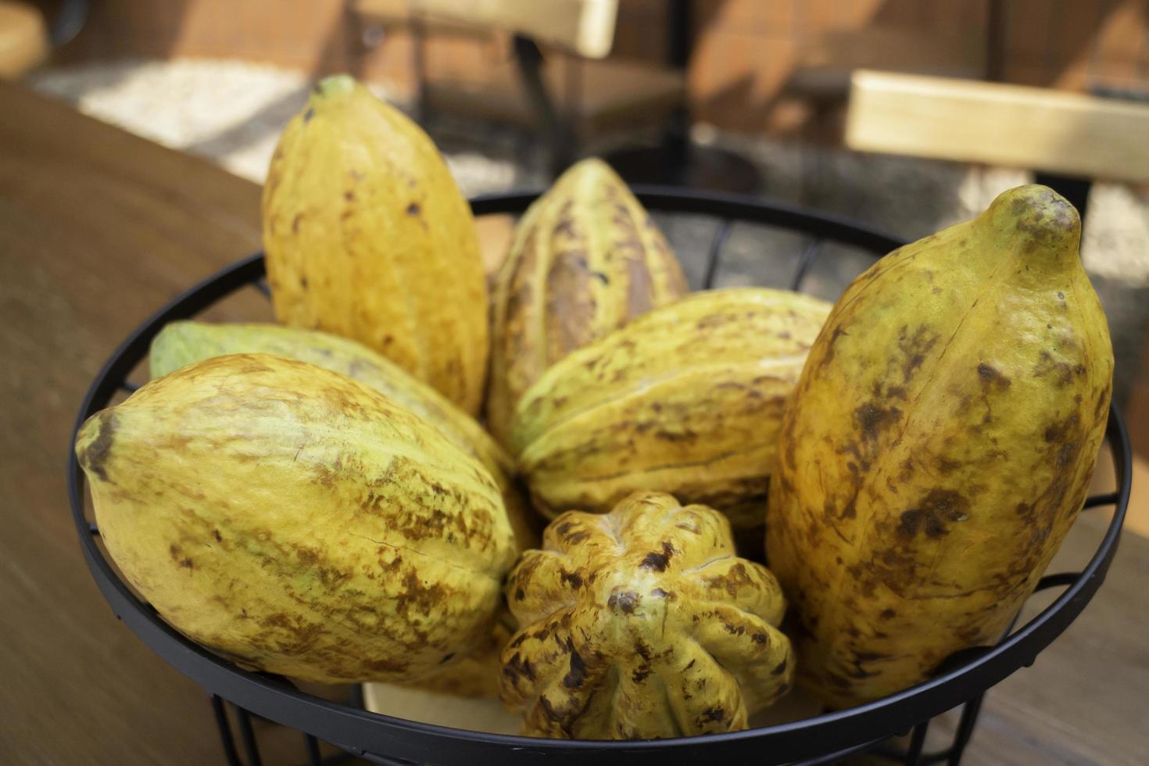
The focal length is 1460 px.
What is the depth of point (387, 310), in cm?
65.4
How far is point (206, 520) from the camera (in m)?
0.468
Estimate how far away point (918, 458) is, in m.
0.486
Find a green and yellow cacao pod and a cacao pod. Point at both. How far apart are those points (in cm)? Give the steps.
Green and yellow cacao pod: pixel (296, 519), depth: about 47.6 cm
Cacao pod: pixel (941, 443), depth: about 48.1 cm
Offset in the image plane: about 21.3 cm
Depth offset = 48.1 - 47.6 = 0.5 cm
Straight-line distance = sqrt(offset in the image plane^2 + depth offset^2) = sqrt(21.3^2 + 0.5^2) = 21.3 cm
